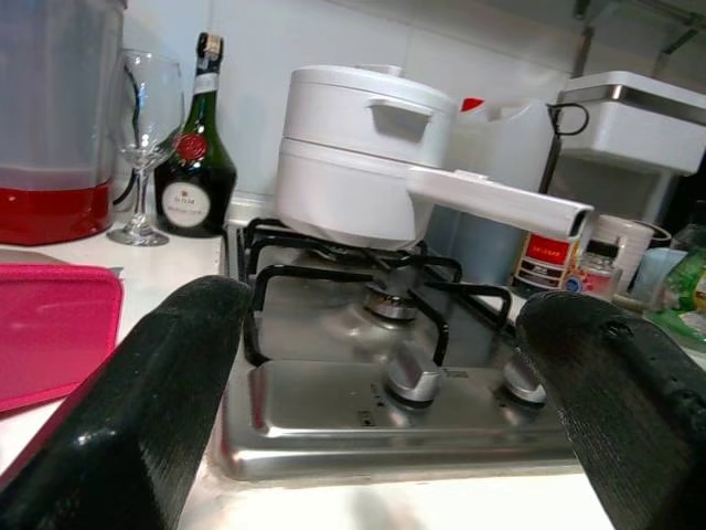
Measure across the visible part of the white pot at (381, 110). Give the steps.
True size: about 17.8 cm
Endpoints: (289, 92), (451, 125)
Apparent size = sqrt((451 - 289)^2 + (125 - 92)^2) = 165 px
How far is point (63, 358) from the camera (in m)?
0.211
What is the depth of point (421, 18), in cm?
69.4
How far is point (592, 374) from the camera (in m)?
0.076
